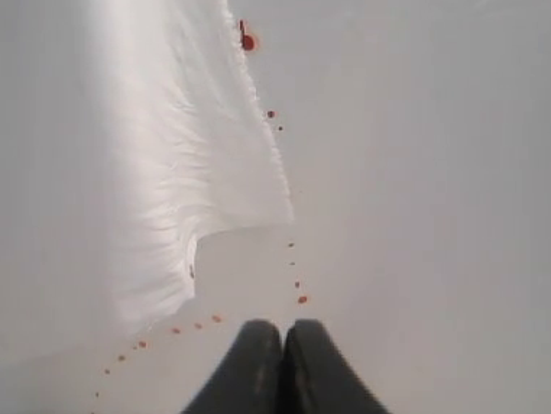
the spot at (402, 408) vs the spot at (103, 274) closest ... The spot at (103, 274)
estimated 3D distance, the spot at (103, 274) to the spot at (127, 413) ... 0.265m
distance between the spot at (389, 34) and the spot at (229, 236) ... 0.226m
front-most of the spot at (39, 90), the spot at (7, 232) ... The spot at (39, 90)
